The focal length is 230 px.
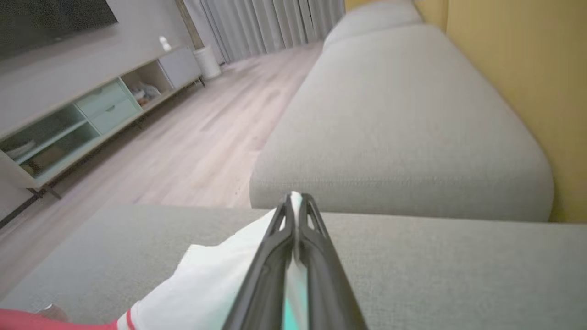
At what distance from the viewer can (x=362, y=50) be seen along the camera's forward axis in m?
0.884

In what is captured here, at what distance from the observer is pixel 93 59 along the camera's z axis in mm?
1919

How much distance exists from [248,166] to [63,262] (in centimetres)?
81.8

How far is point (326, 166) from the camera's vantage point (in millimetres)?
434

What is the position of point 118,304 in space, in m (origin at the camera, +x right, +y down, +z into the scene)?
(-0.227, 0.157, 0.282)

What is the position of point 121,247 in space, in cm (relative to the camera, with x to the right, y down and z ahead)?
(-29.6, 11.0, 37.9)

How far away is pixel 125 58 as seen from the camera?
7.137ft

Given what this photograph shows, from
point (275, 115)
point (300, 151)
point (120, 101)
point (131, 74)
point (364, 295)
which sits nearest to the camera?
point (364, 295)

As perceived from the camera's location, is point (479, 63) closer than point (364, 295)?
No

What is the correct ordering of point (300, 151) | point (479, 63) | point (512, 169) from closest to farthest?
point (512, 169), point (300, 151), point (479, 63)

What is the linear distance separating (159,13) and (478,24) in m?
3.152

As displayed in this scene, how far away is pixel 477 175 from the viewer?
0.341 meters

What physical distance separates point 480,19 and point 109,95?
92.51 inches

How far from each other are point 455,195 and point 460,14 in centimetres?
87.8

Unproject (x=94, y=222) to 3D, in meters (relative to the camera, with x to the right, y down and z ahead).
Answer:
(-0.441, 0.085, 0.484)

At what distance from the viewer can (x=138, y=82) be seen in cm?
228.2

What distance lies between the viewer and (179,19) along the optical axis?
274.4cm

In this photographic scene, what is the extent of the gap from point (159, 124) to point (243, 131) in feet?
3.738

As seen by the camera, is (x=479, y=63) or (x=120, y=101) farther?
(x=120, y=101)

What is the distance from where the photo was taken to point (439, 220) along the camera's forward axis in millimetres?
280

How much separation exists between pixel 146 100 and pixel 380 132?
2.534m

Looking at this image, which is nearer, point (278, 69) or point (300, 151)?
point (300, 151)

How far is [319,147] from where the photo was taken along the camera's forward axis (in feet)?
1.539
